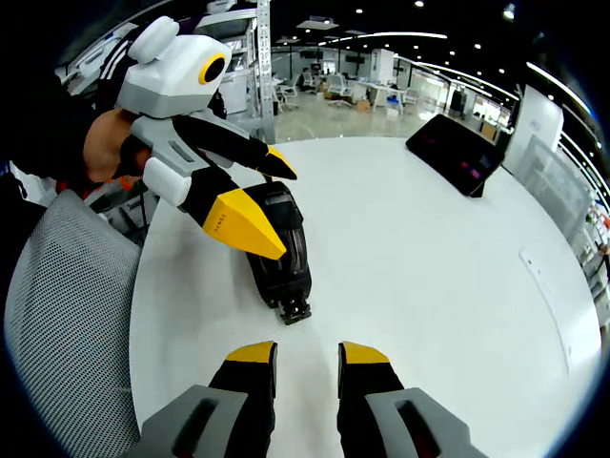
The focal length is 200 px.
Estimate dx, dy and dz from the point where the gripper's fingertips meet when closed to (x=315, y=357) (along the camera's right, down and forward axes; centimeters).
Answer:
(0.3, 3.6, 2.7)

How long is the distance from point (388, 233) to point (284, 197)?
0.155 meters

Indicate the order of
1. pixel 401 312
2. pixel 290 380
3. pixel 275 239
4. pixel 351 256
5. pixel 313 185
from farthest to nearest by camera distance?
pixel 313 185 > pixel 351 256 > pixel 401 312 > pixel 290 380 > pixel 275 239

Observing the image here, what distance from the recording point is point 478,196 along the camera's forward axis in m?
0.302

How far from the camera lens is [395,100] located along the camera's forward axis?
305.2 cm

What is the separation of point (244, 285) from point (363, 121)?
330.9 cm

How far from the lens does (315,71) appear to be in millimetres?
3842

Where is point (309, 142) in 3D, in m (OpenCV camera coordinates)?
(0.005, -0.239, 0.446)

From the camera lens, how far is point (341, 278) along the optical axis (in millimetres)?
204

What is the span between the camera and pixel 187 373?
134 millimetres

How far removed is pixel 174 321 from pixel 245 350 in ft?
0.447

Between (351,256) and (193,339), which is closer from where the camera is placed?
(193,339)

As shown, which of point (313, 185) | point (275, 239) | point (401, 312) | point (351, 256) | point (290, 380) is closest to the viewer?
point (275, 239)

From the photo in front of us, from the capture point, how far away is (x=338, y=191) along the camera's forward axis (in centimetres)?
30.4

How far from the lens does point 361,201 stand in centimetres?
28.6

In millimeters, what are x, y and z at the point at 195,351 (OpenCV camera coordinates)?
(-105, 103, 150)

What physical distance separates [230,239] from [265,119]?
100.1cm

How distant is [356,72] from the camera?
12.544 feet

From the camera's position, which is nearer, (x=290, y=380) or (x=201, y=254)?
(x=290, y=380)

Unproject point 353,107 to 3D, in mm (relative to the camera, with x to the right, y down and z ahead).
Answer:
(905, -2652, 3270)

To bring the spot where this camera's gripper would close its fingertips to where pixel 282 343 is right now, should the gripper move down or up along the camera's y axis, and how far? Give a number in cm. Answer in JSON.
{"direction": "down", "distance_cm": 2.6}

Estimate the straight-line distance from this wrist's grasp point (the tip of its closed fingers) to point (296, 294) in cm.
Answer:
4.7

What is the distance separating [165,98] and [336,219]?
23.1 centimetres

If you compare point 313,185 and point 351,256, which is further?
point 313,185

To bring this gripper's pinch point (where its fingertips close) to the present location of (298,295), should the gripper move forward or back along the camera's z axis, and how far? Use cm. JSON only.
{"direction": "forward", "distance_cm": 4.2}

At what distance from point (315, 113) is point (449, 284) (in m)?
3.611

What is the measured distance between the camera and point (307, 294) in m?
0.172
